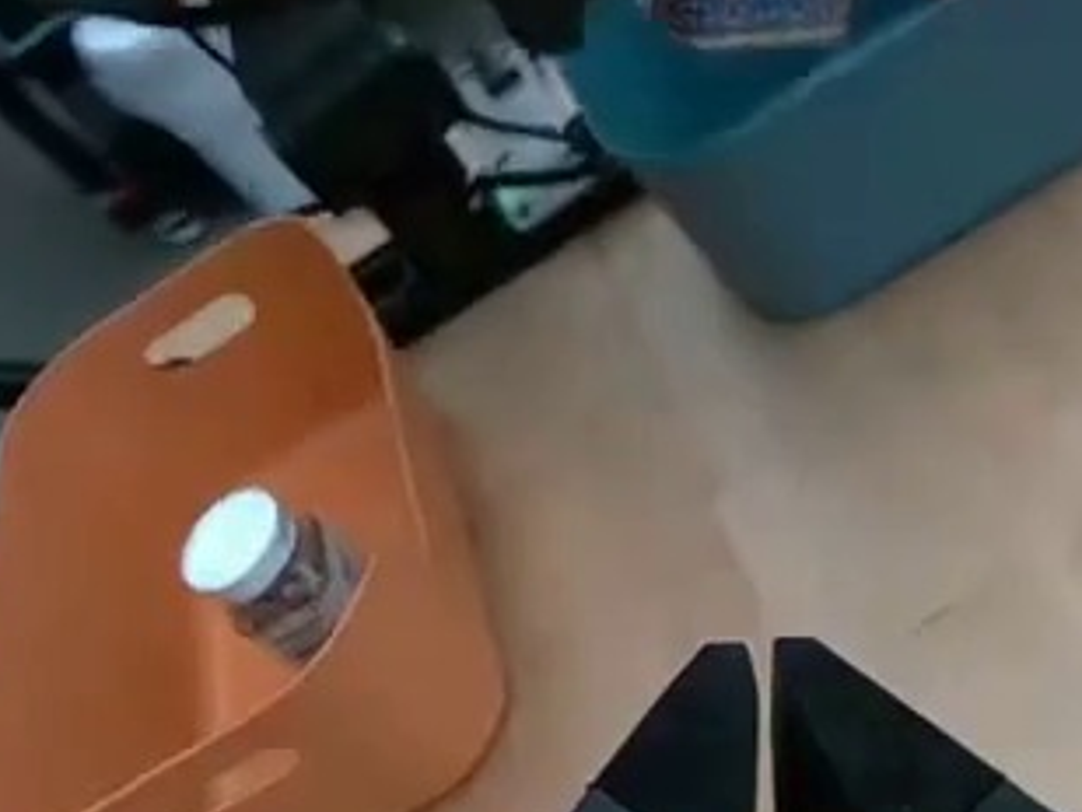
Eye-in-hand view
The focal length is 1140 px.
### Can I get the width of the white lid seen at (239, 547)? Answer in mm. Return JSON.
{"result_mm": 44}

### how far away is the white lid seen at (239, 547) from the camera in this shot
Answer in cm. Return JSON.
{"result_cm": 42.2}

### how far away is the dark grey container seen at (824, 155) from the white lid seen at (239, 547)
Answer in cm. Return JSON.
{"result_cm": 26.2}

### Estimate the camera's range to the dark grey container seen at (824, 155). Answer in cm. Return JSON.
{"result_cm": 42.3}

